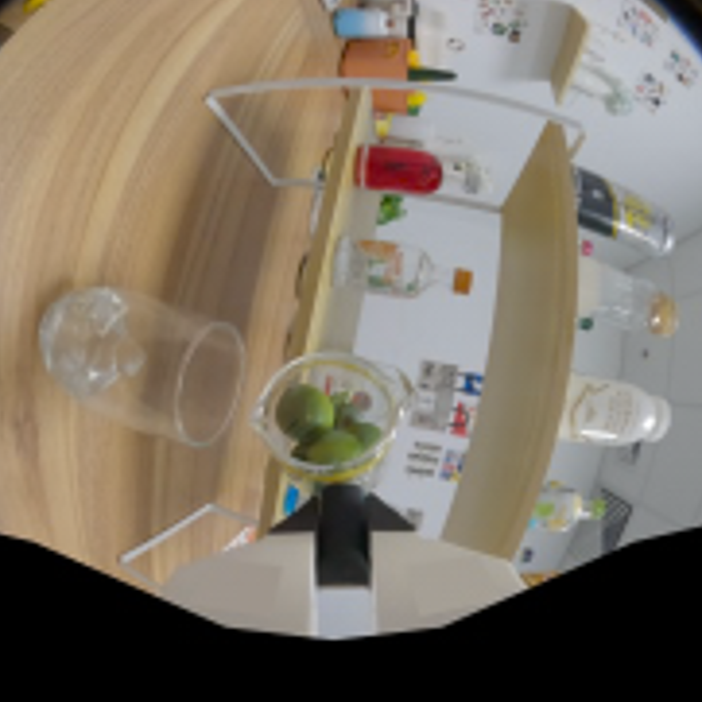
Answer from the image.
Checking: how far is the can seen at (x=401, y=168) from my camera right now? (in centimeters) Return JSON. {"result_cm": 22.9}
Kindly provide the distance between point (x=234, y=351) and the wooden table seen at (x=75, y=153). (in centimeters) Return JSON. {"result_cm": 17.8}
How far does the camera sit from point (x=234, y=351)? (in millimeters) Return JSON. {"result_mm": 171}
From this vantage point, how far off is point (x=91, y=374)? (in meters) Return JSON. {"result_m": 0.126}
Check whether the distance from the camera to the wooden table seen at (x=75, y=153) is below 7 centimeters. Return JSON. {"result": false}
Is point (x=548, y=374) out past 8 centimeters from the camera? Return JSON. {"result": true}
